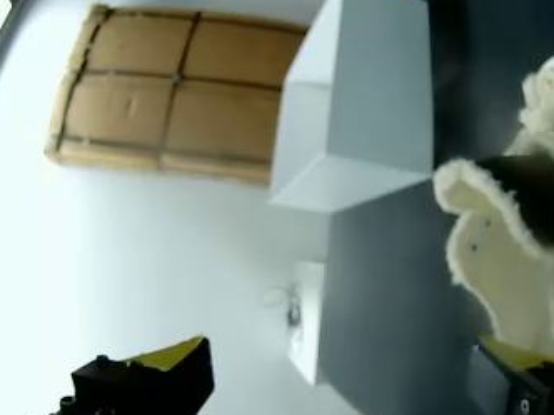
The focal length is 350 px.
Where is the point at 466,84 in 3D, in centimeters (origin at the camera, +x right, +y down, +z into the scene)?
(21.1, -14.6, 34.7)

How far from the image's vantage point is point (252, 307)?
5.095 ft

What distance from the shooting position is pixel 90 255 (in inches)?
57.13

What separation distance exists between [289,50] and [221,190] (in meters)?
0.722

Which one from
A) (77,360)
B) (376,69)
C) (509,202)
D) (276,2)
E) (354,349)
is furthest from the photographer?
(276,2)

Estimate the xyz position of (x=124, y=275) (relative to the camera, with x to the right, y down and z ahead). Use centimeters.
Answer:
(-69.5, 29.3, 146.9)

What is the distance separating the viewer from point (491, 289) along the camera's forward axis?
19.1cm

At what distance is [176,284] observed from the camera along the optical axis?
4.943 ft

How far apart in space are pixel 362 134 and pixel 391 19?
19.1 centimetres

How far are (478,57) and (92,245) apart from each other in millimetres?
1592

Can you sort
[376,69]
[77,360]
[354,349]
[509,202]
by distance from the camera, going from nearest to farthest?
[509,202], [376,69], [354,349], [77,360]

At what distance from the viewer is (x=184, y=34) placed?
151.6cm

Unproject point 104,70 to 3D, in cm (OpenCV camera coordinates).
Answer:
(-83.6, -63.2, 143.9)

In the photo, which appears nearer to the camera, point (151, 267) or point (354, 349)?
point (354, 349)

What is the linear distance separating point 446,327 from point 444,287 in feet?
0.147

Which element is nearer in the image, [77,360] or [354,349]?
[354,349]

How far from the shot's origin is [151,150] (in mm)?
1434

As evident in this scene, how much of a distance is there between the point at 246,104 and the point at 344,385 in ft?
4.034

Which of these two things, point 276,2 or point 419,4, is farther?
point 276,2

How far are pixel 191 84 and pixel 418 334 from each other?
4.664 feet

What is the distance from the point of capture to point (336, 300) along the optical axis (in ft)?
2.211

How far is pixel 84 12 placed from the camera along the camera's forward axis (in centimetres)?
153.7

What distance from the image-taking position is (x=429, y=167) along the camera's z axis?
1.324ft
